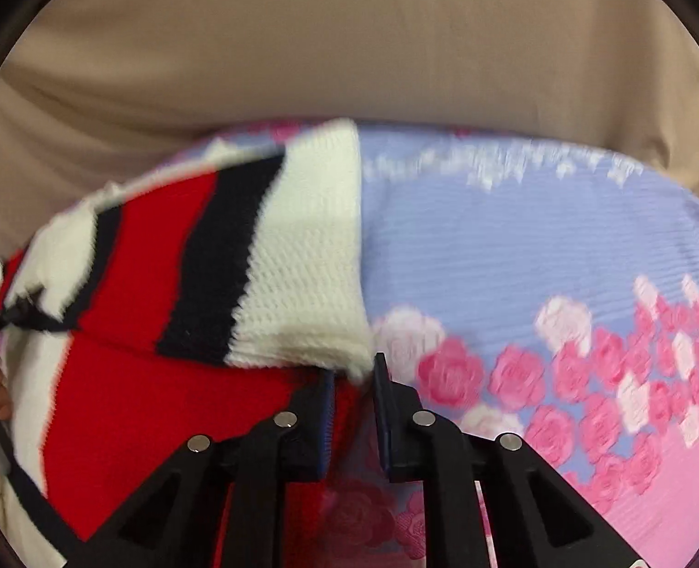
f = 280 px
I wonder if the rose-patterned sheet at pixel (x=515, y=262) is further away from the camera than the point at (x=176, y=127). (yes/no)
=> No
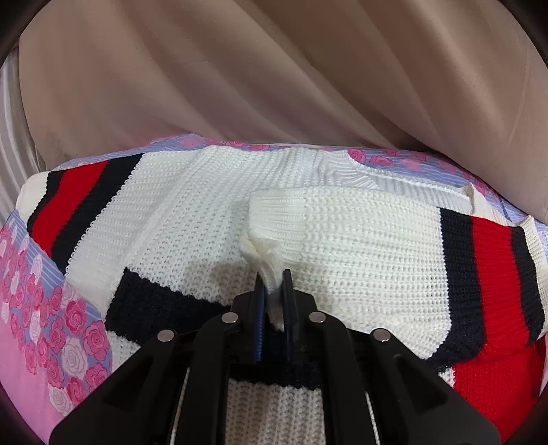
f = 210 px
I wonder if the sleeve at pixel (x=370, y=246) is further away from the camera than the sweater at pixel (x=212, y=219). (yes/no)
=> No
